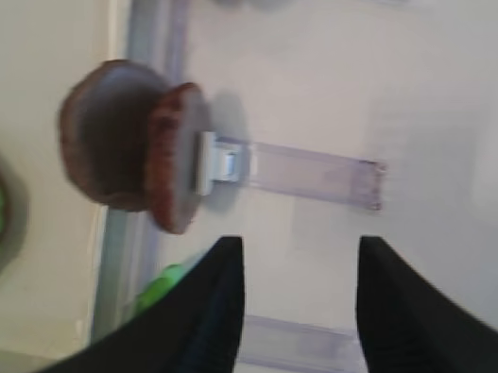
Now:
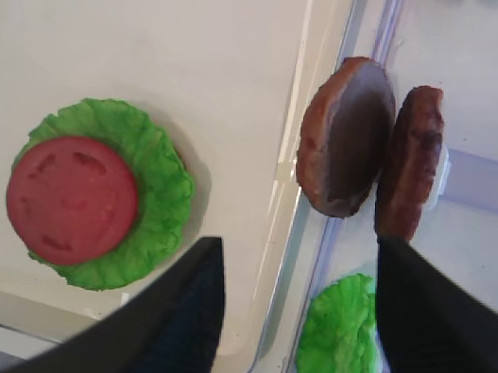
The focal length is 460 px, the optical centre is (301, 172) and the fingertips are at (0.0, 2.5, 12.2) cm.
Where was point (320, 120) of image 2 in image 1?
[66, 117]
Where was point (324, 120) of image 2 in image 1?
[71, 117]
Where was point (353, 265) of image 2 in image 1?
[177, 262]
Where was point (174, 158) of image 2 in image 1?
out of view
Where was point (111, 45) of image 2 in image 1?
out of view
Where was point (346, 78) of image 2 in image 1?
[93, 79]
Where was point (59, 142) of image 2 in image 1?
out of view
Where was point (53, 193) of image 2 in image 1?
out of view
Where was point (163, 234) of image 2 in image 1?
out of view
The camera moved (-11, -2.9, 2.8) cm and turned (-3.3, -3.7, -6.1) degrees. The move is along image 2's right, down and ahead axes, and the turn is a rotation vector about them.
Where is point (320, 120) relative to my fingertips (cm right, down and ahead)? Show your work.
Same point in image 1: (66, 117)
Lens distortion: small
Without the rotation = (66, 117) rotated by (3.3, 3.7, 6.1) degrees = (108, 69)
Shift in x = 108 - 320 = -212 px
Pixels from centre = 108 - 301 = -193 px
Depth = (focal length * move right - pixels from centre * move ahead) / shift = (460 * (-11) - (-193) * 2.8) / (-212) = (-5060 - (-540.4)) / (-212) = -4519.6 / (-212) = 21.3 cm
Right of the camera = (x - centre x) * depth / focal length = (320 - 301) * 21.3 / 460 = 0.9 cm
Down from the camera = (y - centre y) * depth / focal length = (120 - 172) * 21.3 / 460 = -2.4 cm
Offset = (right, down, depth) - fingertips = (0.9, -2.4, 21.3) - (0.0, 2.5, 12.2) = (0.9, -4.9, 9.1) cm
If I closed now, would that point be between the fingertips? no
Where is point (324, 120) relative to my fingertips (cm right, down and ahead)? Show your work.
Same point in image 1: (71, 117)
Lens distortion: small
Without the rotation = (71, 117) rotated by (3.3, 3.7, 6.1) degrees = (113, 70)
Shift in x = 113 - 324 = -211 px
Pixels from centre = 113 - 301 = -188 px
Depth = (focal length * move right - pixels from centre * move ahead) / shift = (460 * (-11) - (-188) * 2.8) / (-211) = (-5060 - (-526.4)) / (-211) = -4533.6 / (-211) = 21.5 cm
Right of the camera = (x - centre x) * depth / focal length = (324 - 301) * 21.5 / 460 = 1.1 cm
Down from the camera = (y - centre y) * depth / focal length = (120 - 172) * 21.5 / 460 = -2.4 cm
Offset = (right, down, depth) - fingertips = (1.1, -2.4, 21.5) - (0.0, 2.5, 12.2) = (1.1, -4.9, 9.3) cm
If I closed now, would that point be between the fingertips? no
